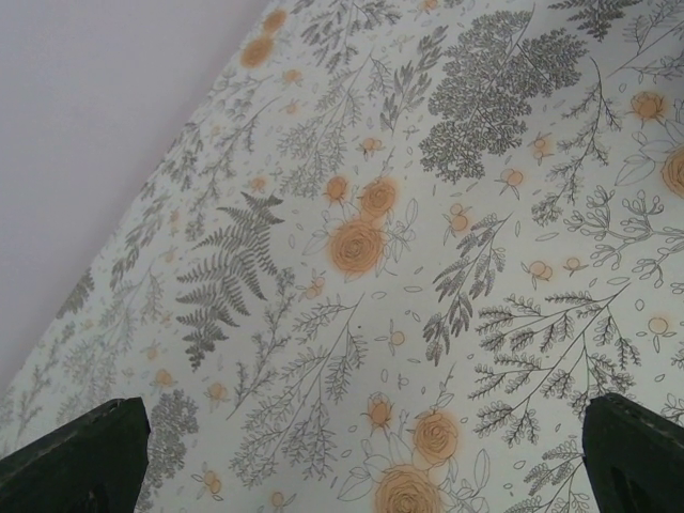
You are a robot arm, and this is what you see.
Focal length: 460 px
From the hand's current position, the floral cloth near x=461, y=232 is to the right.
The z-distance from the camera to the floral cloth is 31.5 cm.
